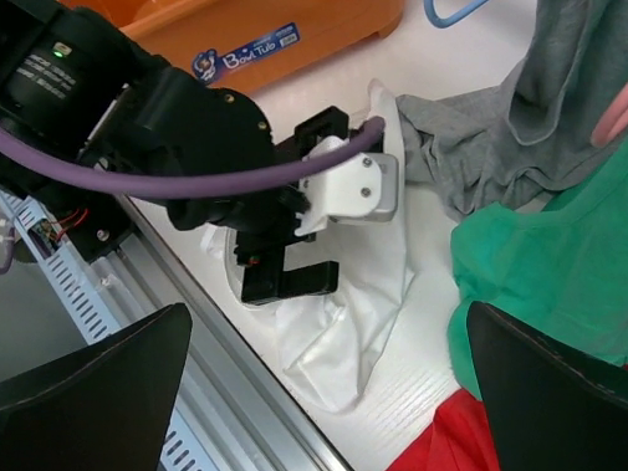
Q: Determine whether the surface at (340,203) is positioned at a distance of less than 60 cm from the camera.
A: Yes.
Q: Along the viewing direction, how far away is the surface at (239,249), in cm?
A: Around 38.9 cm.
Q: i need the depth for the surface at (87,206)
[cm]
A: Around 58.2 cm.
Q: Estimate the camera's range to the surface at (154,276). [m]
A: Around 0.537 m.
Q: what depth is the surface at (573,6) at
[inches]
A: Around 11.5 in.
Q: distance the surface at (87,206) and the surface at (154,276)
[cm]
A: Around 13.0 cm.
